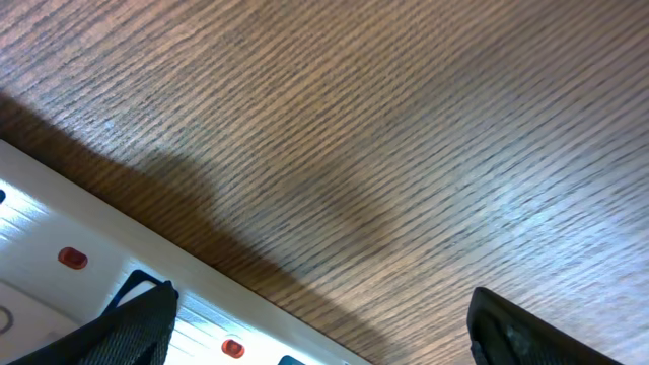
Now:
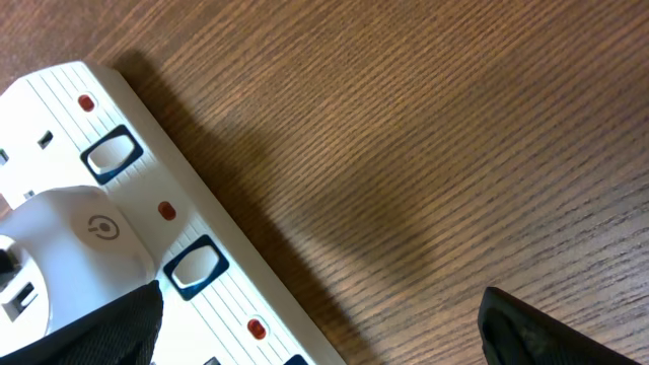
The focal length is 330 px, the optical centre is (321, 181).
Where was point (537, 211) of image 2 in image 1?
[626, 116]
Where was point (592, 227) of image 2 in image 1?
out of view
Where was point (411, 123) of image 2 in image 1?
[523, 14]
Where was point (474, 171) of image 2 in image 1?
[577, 74]
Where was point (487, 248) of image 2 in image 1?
[574, 156]
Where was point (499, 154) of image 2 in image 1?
[605, 56]
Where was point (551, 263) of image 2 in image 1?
[626, 167]
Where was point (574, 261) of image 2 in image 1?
[646, 164]
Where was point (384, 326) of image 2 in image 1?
[464, 244]
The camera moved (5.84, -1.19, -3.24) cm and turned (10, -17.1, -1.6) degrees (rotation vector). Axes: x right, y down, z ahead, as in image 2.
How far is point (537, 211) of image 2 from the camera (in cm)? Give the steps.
In image 1: (626, 116)
Lens distortion: small
Without the rotation = (626, 116) rotated by (-10, 17.1, 1.6) degrees = (878, 173)
Parallax in x = 878 - 537 = 341 px
Pixels from centre = 878 - 321 = 557 px
Depth = (focal length * move right - pixels from centre * move ahead) / parallax = (330 * 5.84 - 557 * (-3.24)) / 341 = (1927.2 - (-1804.68)) / 341 = 3731.88 / 341 = 10.9 cm
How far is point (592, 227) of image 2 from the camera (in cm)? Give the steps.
In image 1: out of view, so can't triangulate
Estimated depth ≈ 10.5 cm
